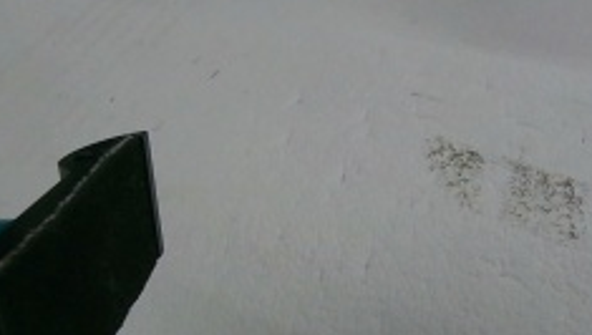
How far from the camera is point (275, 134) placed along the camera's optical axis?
0.199 meters

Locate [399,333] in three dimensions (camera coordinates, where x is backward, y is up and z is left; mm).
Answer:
(-144, -43, -27)

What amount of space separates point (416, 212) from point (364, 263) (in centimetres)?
2.3

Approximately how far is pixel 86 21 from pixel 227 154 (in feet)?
0.436

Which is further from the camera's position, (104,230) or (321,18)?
(321,18)

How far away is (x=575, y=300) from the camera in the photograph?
137 millimetres

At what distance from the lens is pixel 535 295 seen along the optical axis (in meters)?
0.141

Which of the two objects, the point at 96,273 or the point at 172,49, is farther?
the point at 172,49

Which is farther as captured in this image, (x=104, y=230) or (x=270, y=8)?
(x=270, y=8)

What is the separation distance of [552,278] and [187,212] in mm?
114

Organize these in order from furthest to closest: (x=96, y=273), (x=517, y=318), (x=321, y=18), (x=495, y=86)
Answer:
(x=321, y=18) > (x=495, y=86) > (x=517, y=318) > (x=96, y=273)

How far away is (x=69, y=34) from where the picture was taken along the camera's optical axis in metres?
0.276

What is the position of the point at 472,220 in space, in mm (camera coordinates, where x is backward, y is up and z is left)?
(-159, -16, -52)

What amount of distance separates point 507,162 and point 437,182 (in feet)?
0.077

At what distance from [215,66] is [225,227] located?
82mm

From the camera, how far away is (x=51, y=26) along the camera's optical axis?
0.931ft

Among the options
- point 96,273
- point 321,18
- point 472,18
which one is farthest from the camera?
point 321,18

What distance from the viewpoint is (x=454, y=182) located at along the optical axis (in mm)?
168

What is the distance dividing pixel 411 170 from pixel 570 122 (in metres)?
0.055

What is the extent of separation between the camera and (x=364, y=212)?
0.558ft

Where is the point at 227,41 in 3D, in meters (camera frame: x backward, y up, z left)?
(-0.242, 0.056, 0.029)

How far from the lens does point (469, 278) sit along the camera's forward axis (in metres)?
0.148

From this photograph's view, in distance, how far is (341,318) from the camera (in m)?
0.151
